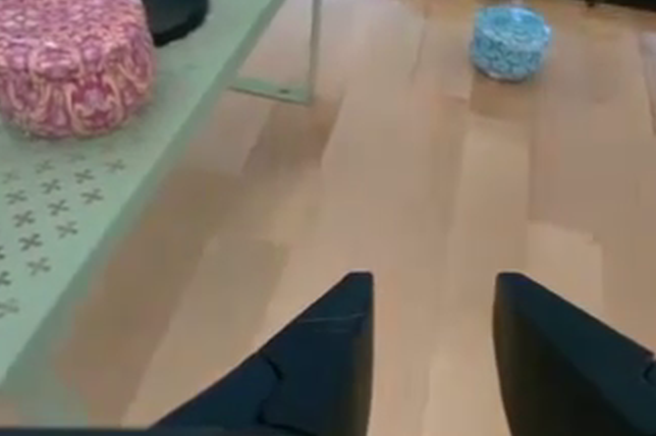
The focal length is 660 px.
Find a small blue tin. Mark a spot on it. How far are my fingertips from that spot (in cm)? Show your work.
Where the fingertips would meet: at (432, 301), depth: about 11.0 cm
Small blue tin: at (510, 41), depth: about 50.4 cm
Ahead = object depth - fingertip depth = 50.4 - 11.0 = 39.4 cm
Right of the fingertips: about 9.7 cm
Down from the fingertips: about -12.9 cm
Distance = sqrt(ahead^2 + right^2 + down^2) = sqrt(39.4^2 + 9.7^2 + (-12.9)^2) = 42.6 cm
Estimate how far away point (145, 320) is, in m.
0.350
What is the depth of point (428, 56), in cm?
54.5
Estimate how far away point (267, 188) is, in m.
0.425
